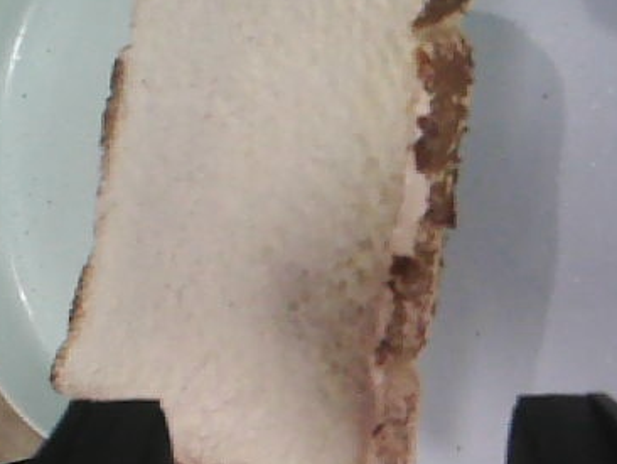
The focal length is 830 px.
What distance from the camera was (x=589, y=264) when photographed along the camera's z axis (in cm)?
17.9

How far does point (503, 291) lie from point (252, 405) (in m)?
0.063

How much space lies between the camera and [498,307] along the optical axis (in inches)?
7.53

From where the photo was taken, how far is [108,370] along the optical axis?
0.710 feet

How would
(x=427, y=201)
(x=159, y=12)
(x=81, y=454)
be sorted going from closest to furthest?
(x=81, y=454) → (x=427, y=201) → (x=159, y=12)

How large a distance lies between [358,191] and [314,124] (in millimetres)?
20

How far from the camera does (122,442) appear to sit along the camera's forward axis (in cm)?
10.9

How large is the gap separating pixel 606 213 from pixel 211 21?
101 millimetres

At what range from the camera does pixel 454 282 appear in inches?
7.83

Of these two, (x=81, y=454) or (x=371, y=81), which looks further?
(x=371, y=81)

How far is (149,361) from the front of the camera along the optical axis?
20.6 centimetres

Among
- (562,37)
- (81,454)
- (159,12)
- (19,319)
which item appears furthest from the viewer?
(19,319)

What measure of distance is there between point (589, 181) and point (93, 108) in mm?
168

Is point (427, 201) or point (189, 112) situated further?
point (189, 112)

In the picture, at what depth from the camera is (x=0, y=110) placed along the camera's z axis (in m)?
0.302

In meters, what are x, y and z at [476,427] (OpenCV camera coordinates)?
(0.039, 0.046, 0.194)

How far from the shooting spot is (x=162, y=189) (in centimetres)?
20.9

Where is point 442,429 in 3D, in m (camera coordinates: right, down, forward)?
(0.032, 0.047, 0.199)

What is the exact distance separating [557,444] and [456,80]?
8.3cm

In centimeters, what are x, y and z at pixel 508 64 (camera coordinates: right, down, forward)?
(4.6, -3.9, 19.3)

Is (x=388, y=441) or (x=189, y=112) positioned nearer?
(x=388, y=441)

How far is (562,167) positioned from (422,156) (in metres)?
0.043

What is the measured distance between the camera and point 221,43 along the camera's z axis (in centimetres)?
19.7
